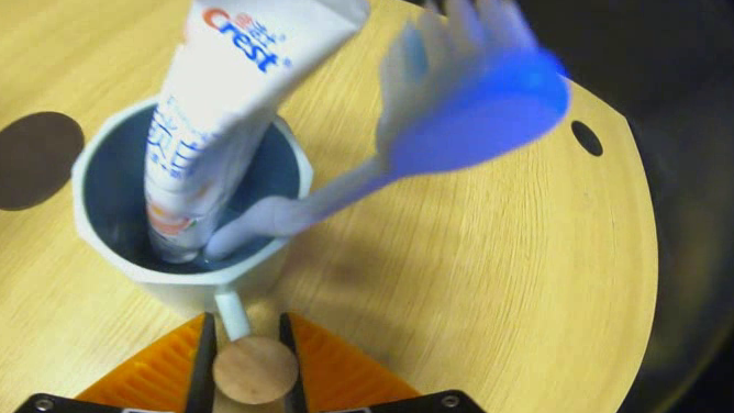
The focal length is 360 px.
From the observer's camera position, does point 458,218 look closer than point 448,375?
No

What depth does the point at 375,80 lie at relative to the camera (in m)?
0.338

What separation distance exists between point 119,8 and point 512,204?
20.09 inches

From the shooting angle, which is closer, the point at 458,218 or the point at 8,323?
the point at 8,323

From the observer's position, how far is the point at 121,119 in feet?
0.364

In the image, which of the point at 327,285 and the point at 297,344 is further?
the point at 327,285

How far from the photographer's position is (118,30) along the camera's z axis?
27.0cm

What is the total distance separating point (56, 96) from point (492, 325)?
1.431 feet

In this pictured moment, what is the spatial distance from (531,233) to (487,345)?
0.120m

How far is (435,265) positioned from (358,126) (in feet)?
0.475

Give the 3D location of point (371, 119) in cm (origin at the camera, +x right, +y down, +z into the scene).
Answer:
(0.7, -8.7, 30.8)

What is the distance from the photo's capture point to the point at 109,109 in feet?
0.737

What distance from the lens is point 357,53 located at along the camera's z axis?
355 millimetres

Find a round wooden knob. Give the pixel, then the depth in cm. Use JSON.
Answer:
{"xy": [256, 369], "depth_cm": 9.9}

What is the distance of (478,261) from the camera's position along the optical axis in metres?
0.267

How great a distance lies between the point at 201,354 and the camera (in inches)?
4.21

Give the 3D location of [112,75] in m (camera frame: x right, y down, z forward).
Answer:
(-0.228, -0.140, 0.241)

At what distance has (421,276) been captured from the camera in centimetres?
24.7
